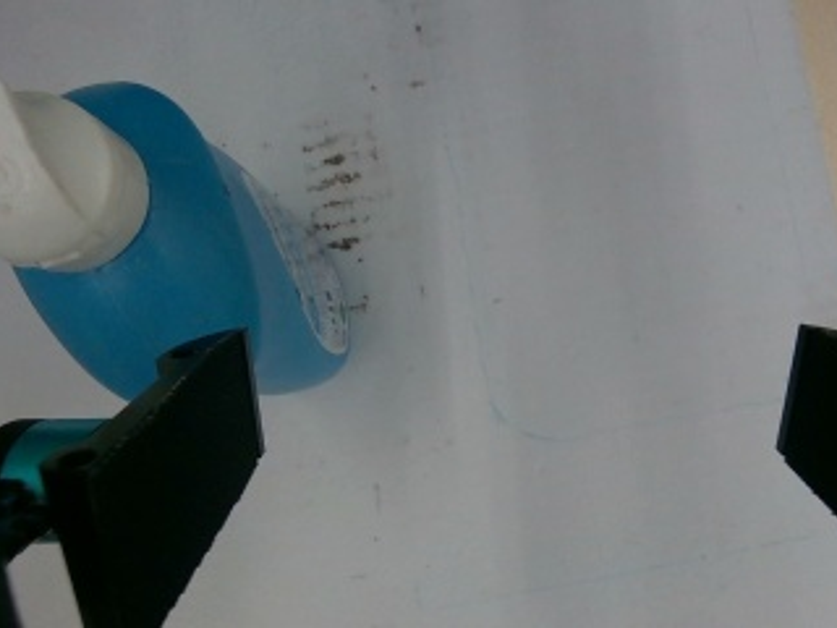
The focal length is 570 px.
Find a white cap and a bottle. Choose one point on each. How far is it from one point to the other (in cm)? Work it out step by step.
White cap: pixel (43, 176), depth: about 10.3 cm
Bottle: pixel (158, 255), depth: about 13.0 cm
Difference in the image plane: about 1.4 cm
Depth difference = 13.0 - 10.3 = 2.7 cm
Distance = sqrt(difference in the image plane^2 + depth difference^2) = sqrt(1.4^2 + 2.7^2) = 3.0 cm
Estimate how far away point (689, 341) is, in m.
0.30
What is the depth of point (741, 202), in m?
0.31
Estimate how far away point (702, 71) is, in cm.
31.3
